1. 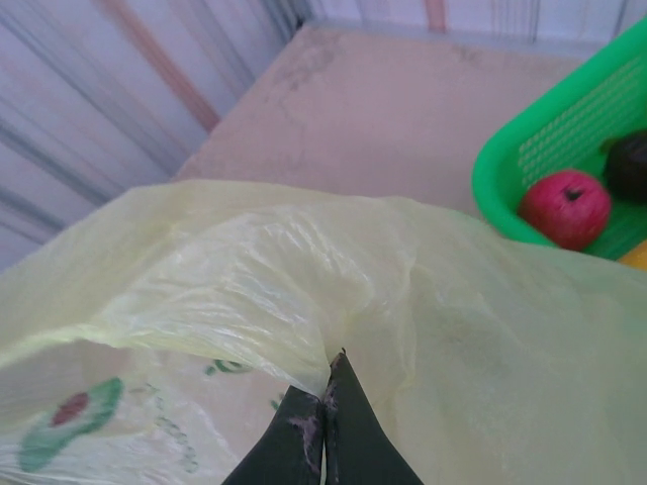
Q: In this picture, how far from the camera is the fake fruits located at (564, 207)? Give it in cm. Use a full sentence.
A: The fake fruits located at (564, 207) have a depth from the camera of 30.8 centimeters.
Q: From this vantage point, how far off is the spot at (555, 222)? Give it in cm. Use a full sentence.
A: The spot at (555, 222) has a depth from the camera of 31.2 centimeters.
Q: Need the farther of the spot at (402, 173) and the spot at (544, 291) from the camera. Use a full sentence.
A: In this photo, of the spot at (402, 173) and the spot at (544, 291), the more distant one is the spot at (402, 173).
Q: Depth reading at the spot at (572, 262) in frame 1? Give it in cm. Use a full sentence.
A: The z-distance from the camera to the spot at (572, 262) in frame 1 is 24.9 centimeters.
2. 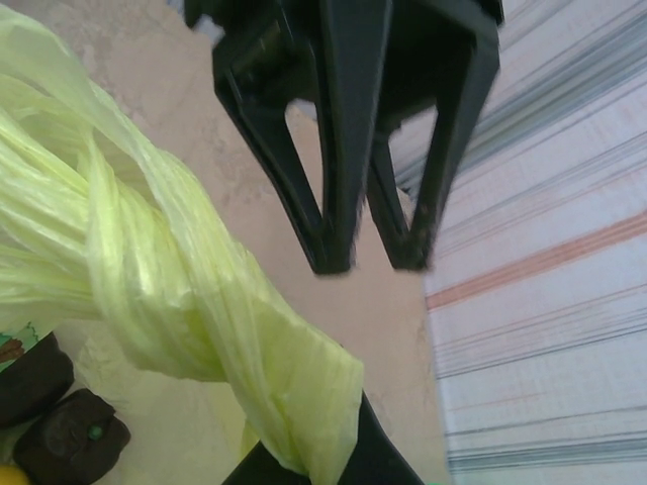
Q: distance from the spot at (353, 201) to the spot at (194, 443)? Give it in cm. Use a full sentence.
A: The estimated distance from the spot at (194, 443) to the spot at (353, 201) is 30.8 centimeters.
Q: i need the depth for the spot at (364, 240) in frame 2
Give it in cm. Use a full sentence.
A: The spot at (364, 240) in frame 2 lies at roughly 65.7 centimeters from the camera.
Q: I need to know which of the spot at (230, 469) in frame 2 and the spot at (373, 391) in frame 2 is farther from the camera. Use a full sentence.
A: Between the spot at (230, 469) in frame 2 and the spot at (373, 391) in frame 2, the more distant from the lens is the spot at (373, 391) in frame 2.
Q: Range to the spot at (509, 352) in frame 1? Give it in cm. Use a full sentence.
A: The depth of the spot at (509, 352) in frame 1 is 23.2 centimeters.
